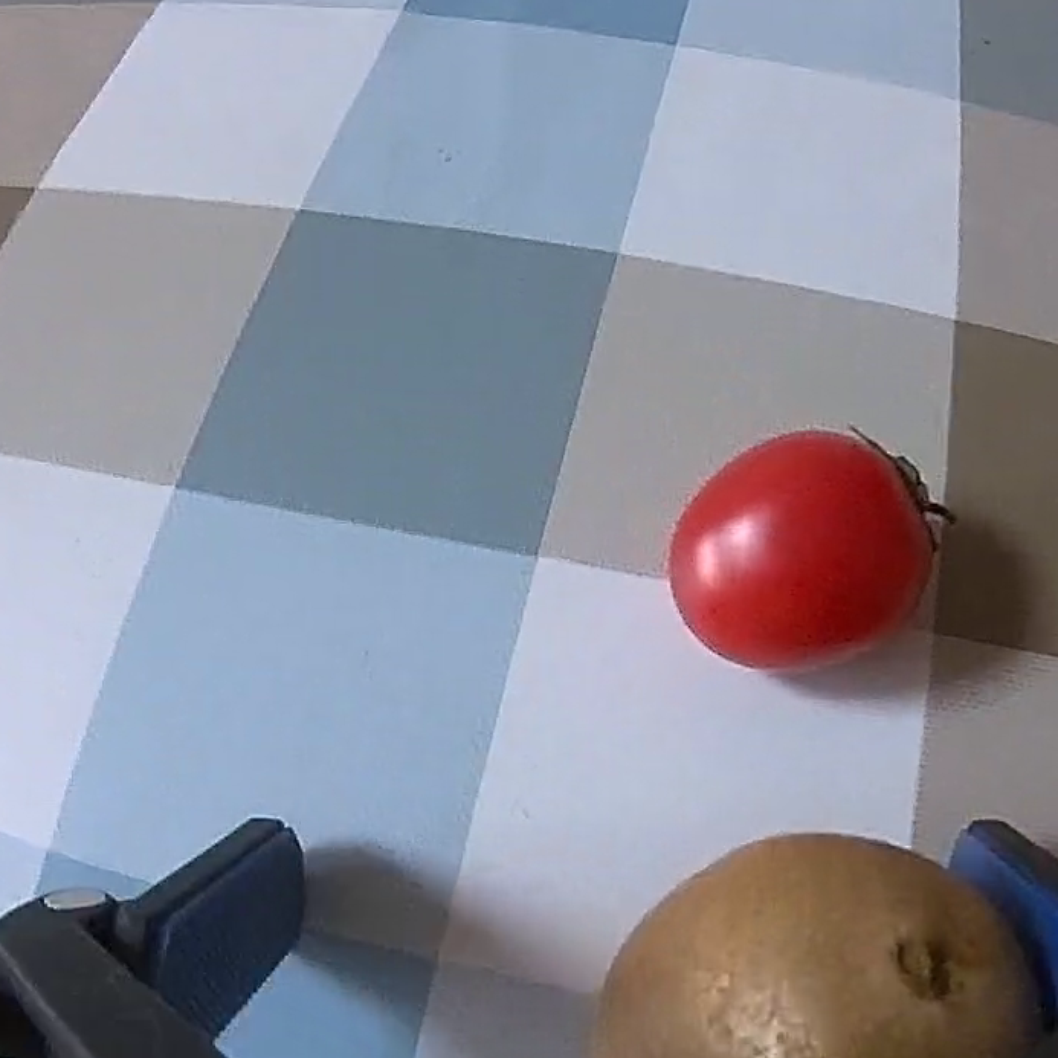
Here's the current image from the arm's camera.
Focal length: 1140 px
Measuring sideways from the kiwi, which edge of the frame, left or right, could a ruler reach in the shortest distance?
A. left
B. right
B
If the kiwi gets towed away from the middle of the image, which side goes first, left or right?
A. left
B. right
B
